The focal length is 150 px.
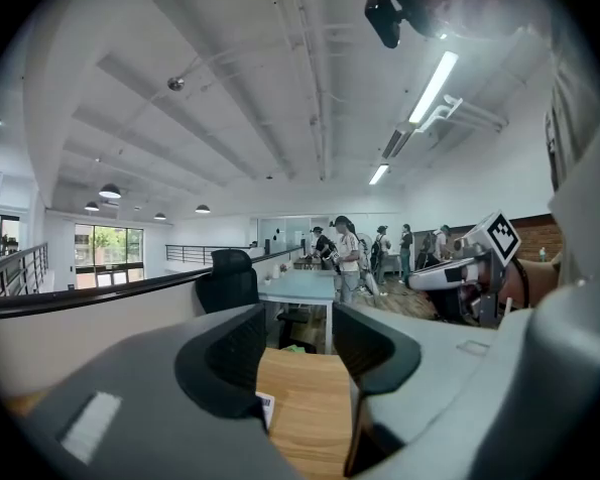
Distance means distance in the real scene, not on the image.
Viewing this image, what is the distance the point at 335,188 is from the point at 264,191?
2695 millimetres

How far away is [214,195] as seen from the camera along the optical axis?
19.426ft

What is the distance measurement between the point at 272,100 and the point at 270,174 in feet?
11.107

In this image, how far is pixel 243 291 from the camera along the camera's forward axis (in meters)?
1.069

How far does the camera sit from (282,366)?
1.556ft

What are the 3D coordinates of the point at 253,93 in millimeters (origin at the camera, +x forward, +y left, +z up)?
(1934, 821, 2553)

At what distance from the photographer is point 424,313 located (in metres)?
1.988

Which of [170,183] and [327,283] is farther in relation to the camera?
[170,183]

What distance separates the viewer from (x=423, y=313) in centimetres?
198.9

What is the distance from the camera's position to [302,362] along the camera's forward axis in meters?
0.496

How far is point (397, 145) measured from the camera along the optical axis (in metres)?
2.138

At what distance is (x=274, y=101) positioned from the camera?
214.9 centimetres

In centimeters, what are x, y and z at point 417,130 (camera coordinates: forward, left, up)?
(165.7, -182.8, 167.1)

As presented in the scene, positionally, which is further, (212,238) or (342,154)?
(212,238)

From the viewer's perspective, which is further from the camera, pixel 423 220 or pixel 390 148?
pixel 423 220

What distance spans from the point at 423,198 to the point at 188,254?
9.175 meters

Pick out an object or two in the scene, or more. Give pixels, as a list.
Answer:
- calculator (264, 407)

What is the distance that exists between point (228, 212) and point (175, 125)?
149.92 inches
